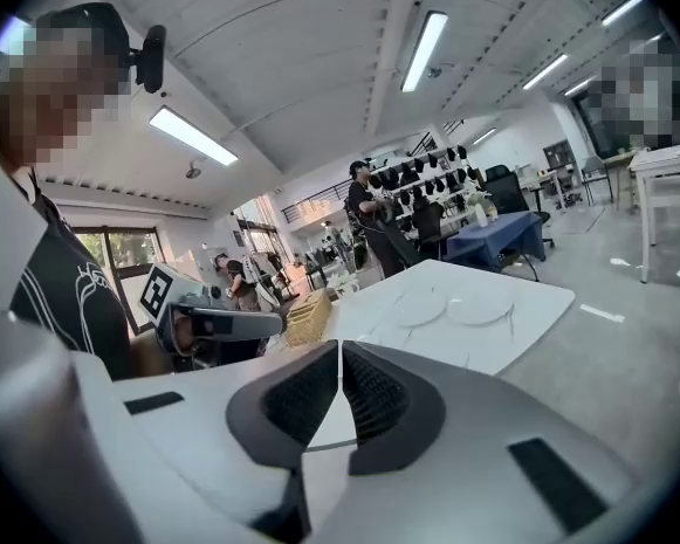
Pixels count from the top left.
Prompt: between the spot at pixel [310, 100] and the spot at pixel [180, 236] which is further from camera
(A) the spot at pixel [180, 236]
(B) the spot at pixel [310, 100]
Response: A

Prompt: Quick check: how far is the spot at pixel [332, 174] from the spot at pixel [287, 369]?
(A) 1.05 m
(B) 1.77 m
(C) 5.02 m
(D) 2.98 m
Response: C

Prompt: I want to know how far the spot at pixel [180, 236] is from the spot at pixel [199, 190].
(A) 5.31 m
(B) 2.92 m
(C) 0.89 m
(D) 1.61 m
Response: C

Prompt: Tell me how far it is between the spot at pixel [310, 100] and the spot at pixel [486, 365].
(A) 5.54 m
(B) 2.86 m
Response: B

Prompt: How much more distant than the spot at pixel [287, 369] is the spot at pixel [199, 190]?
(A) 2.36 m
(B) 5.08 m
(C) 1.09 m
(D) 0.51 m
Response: A

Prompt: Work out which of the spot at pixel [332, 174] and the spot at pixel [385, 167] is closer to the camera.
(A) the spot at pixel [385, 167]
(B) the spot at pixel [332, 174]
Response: A

